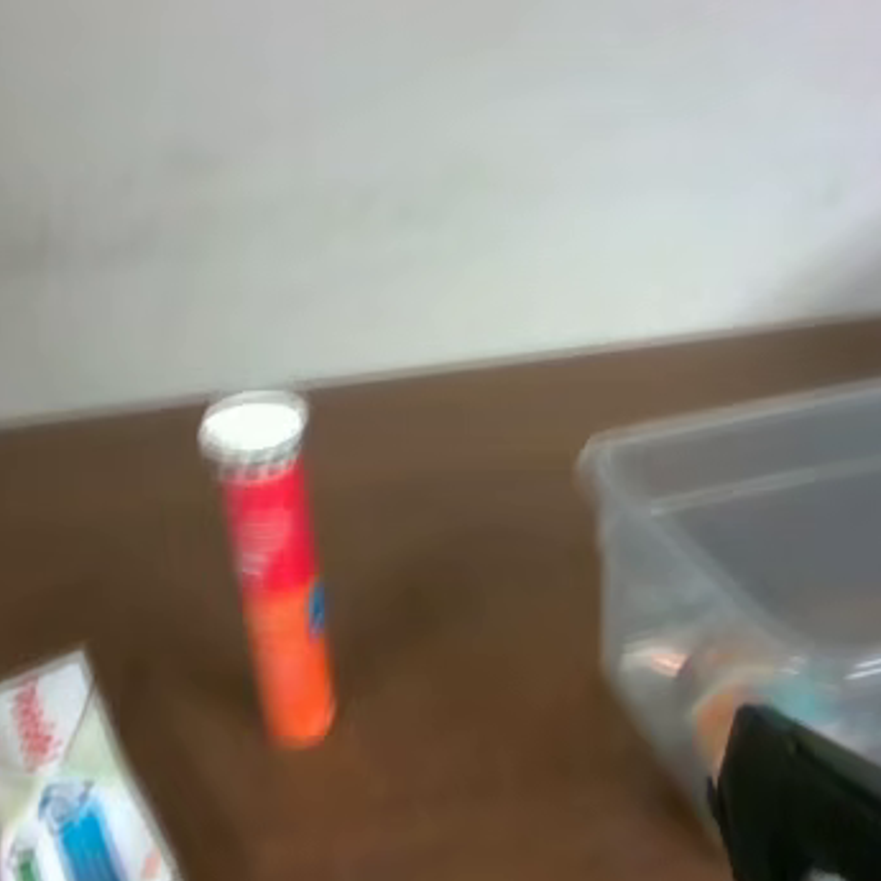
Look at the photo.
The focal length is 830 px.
What's the sideways correction so the jaws line up with the white cap, in inches?

left 0.9

Along the approach direction, how far must the gripper still advance to reach the white cap, in inches? Digits only.

7.0

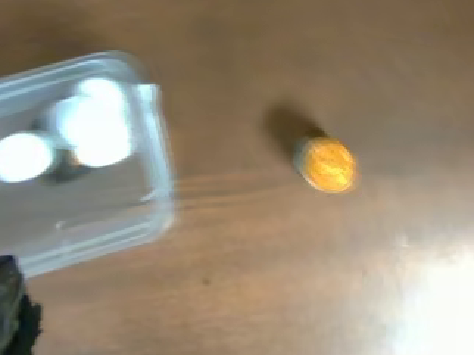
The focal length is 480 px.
What's the sideways correction so the jaws line up with the small yellow-lidded jar, in inches?

right 2.5

Along the approach direction, how far must the gripper still advance to reach the small yellow-lidded jar, in inches? Digits only.

9.7

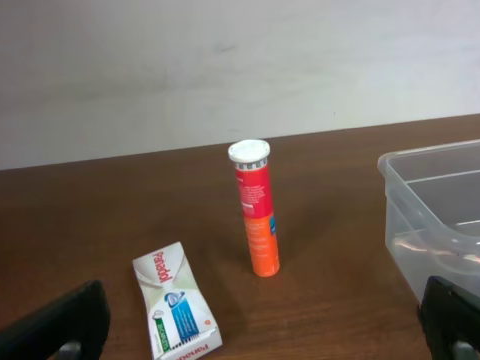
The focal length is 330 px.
What's the sideways correction so the jaws line up with the white cap, in inches?

left 0.6

Along the approach direction, how far must the gripper still advance to reach the box at (183,328), in inches? Digits only.

4.0

